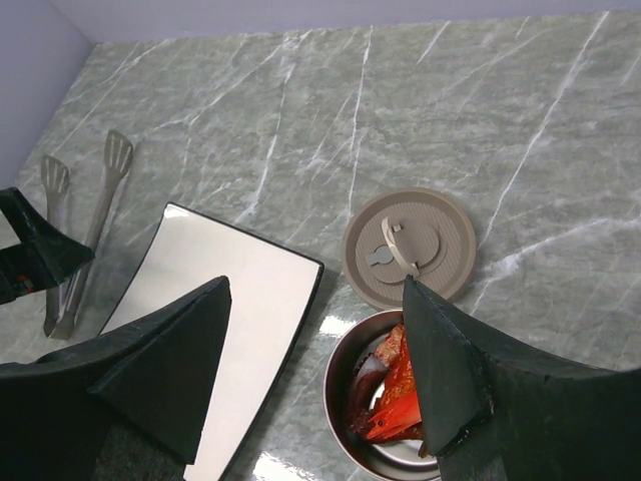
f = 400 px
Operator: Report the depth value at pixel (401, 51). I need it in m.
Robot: 0.445 meters
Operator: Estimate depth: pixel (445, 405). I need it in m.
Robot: 0.093 meters
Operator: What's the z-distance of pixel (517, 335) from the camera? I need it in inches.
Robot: 11.7 inches
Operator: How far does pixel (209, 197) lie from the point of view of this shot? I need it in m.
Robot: 0.462 meters
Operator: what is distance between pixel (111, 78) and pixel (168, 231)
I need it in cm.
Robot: 37.8 centimeters
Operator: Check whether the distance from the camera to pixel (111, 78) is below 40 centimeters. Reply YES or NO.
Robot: NO
